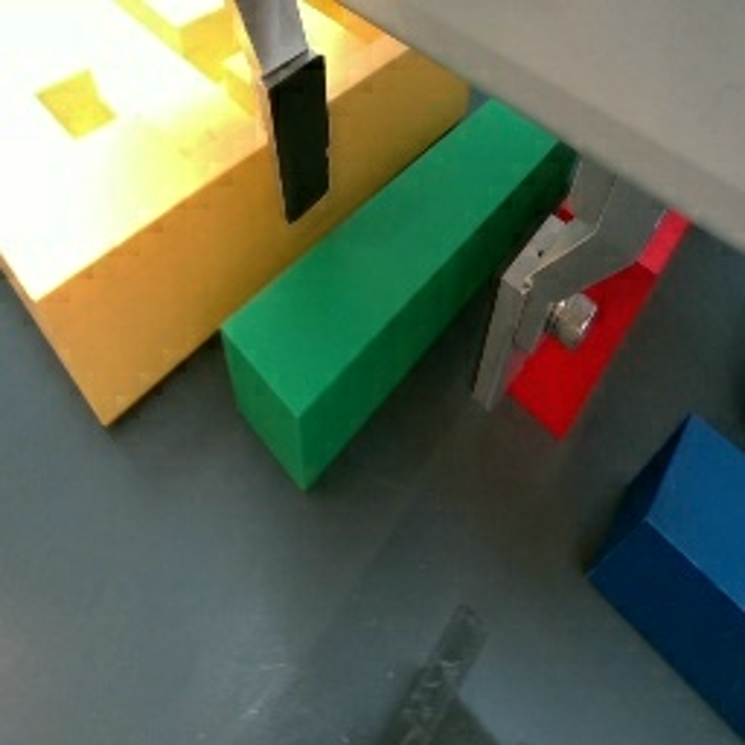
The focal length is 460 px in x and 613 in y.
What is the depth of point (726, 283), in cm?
22.2
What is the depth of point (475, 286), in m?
0.205
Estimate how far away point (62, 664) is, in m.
0.130
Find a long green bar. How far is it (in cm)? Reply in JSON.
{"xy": [324, 344], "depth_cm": 14.2}
